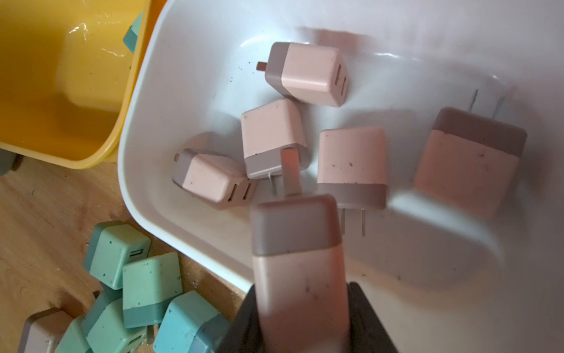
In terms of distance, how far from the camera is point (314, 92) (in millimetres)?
151

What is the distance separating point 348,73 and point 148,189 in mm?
158

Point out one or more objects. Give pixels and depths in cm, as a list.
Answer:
- sixth pink plug (296, 237): 7.4 cm

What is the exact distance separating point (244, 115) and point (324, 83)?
0.07 metres

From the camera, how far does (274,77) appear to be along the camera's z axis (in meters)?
0.16

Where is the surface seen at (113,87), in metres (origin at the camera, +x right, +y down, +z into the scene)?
(-0.185, -0.094, 0.293)

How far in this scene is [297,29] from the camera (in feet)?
0.60

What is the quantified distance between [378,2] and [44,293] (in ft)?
1.40

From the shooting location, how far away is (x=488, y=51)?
123 millimetres

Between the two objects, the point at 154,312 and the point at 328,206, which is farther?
the point at 154,312

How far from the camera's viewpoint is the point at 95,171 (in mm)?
302

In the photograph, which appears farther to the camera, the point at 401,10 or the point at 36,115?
the point at 36,115

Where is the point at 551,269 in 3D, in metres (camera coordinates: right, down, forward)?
(0.108, 0.034, 0.096)

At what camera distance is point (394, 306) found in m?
0.14

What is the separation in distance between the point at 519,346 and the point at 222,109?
0.735 feet

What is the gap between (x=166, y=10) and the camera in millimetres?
170

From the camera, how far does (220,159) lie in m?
0.19

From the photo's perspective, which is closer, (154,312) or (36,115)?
(154,312)
